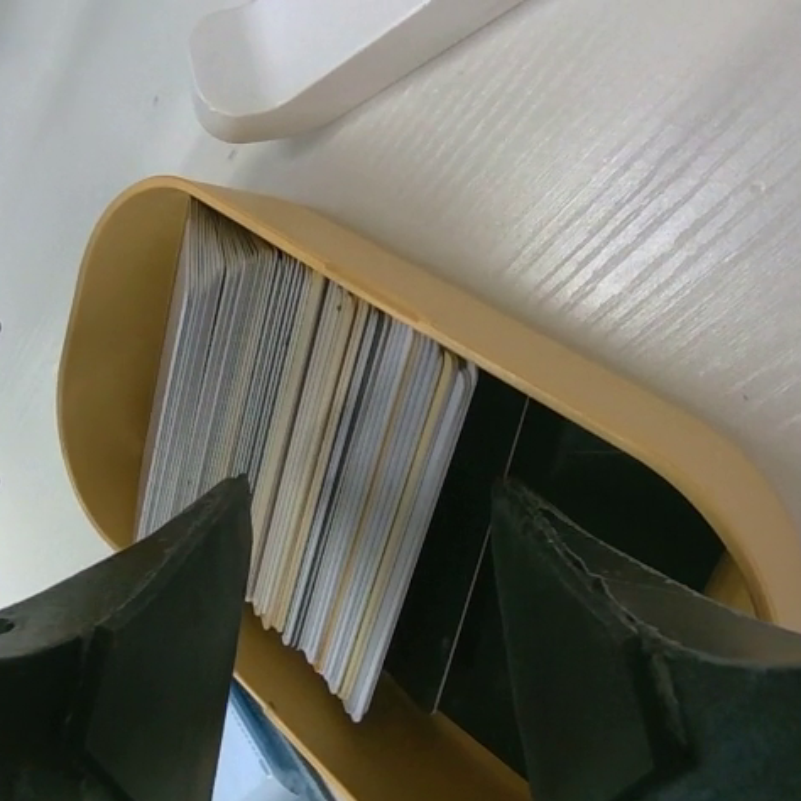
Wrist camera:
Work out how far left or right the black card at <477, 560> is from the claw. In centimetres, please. 2.6 centimetres to the right
